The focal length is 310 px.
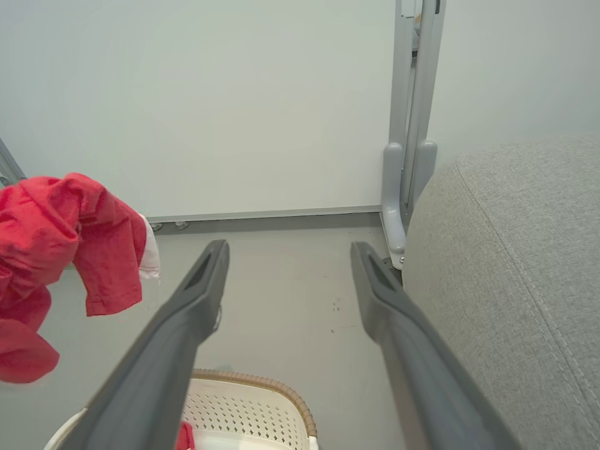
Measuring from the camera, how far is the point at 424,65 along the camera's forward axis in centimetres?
57.9

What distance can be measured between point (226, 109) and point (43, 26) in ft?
1.303

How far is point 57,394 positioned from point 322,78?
0.794 meters

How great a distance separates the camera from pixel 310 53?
57.4cm

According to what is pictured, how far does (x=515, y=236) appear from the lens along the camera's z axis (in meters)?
0.273

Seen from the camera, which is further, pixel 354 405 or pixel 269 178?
pixel 269 178

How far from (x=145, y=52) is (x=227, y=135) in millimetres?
225

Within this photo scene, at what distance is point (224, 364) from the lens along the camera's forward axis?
0.557 metres

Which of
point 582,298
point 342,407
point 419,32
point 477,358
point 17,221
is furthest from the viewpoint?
point 419,32

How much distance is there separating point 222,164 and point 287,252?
0.886ft

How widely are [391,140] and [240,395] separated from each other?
1.826 feet

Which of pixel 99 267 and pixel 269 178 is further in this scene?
pixel 269 178

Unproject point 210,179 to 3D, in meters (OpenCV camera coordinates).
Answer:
(-0.223, -0.113, 0.753)

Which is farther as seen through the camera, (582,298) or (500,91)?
(500,91)

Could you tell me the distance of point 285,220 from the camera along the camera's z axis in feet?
2.904

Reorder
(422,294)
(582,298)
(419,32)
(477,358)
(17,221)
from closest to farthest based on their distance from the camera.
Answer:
(17,221) → (582,298) → (477,358) → (422,294) → (419,32)

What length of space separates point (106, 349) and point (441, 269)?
0.653m

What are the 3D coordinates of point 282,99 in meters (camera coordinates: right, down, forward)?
(-0.037, -0.258, 0.627)

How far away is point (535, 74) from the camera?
573 millimetres

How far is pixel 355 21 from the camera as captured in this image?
0.541 metres

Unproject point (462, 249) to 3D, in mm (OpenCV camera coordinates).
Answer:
(159, 24, 313)

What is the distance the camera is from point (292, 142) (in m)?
0.683

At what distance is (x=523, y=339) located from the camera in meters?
0.222
